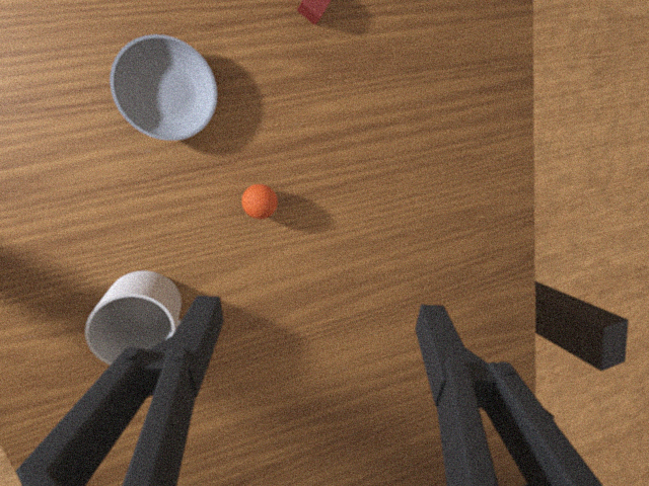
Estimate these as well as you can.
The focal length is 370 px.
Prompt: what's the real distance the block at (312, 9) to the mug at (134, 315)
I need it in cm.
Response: 42 cm

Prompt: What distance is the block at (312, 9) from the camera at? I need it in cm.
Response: 41 cm

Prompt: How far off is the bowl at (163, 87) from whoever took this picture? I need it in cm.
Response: 41 cm

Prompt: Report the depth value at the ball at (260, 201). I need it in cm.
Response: 43 cm

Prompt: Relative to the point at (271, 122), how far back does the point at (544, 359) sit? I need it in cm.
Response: 145 cm

